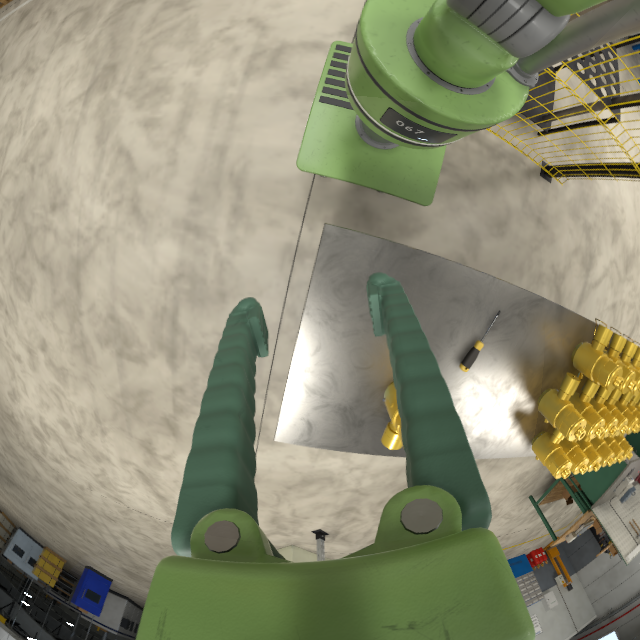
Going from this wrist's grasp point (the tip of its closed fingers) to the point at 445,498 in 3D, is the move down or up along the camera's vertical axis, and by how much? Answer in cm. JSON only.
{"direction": "down", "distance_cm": 4.8}

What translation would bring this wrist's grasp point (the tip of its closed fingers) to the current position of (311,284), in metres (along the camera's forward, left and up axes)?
(0.473, 0.018, 0.080)

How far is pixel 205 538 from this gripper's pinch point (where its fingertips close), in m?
0.195

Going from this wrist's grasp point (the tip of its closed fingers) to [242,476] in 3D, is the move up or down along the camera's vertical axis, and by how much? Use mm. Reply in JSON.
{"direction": "down", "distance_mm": 60}

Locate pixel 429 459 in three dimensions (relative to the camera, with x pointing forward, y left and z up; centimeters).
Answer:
(6.6, -2.9, -3.7)

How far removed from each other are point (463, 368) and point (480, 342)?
0.093 meters

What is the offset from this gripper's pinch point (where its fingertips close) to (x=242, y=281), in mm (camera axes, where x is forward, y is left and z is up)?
(1335, 434, 209)

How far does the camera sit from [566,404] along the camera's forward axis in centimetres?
74.5

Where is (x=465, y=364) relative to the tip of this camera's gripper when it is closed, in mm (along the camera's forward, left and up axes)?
(540, -437, -141)

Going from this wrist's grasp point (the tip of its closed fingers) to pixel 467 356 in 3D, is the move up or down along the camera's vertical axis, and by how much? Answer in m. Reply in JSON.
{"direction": "down", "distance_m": 0.117}

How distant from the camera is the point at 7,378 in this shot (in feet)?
6.011

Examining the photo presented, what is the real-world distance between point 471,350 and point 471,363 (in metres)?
0.039

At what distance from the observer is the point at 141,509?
250.5cm

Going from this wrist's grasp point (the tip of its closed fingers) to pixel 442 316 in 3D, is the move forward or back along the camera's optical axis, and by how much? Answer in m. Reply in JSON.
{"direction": "forward", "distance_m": 0.512}

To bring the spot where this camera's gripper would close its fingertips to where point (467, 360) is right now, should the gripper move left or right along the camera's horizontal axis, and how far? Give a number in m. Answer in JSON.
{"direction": "right", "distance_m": 0.442}

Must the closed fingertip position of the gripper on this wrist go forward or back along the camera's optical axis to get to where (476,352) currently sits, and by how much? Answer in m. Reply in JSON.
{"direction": "forward", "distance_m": 0.528}

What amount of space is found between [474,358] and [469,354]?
20 mm

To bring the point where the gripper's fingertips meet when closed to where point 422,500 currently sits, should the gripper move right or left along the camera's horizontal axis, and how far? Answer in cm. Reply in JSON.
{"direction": "right", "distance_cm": 2.6}

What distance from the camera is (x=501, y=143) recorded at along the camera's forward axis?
1275mm

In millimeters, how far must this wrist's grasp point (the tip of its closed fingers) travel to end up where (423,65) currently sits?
445
